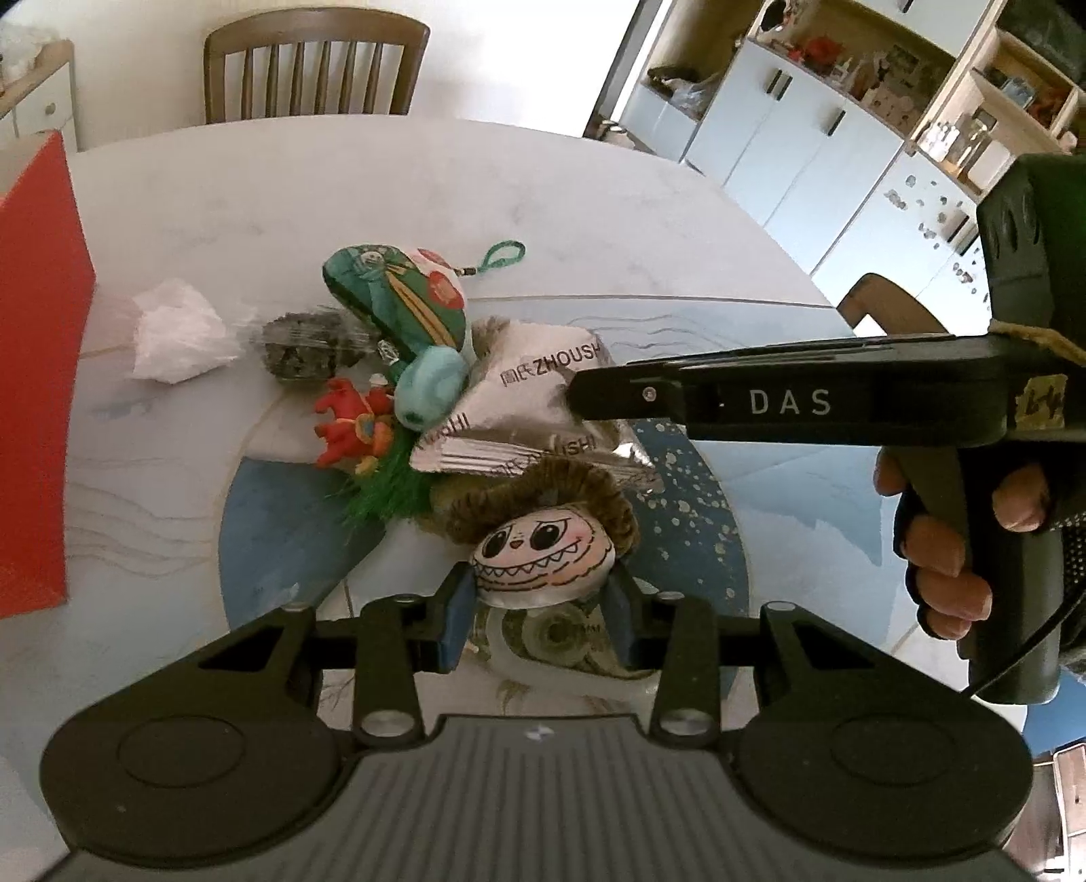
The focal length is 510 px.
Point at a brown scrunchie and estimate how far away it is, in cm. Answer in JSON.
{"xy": [552, 482], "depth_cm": 15.9}
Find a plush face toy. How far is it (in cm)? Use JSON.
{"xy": [552, 555], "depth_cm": 14.2}
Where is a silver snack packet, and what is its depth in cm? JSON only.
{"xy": [514, 418], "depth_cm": 18.1}
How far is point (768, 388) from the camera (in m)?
0.112
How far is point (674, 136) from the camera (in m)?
2.264
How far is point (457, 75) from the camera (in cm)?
92.1
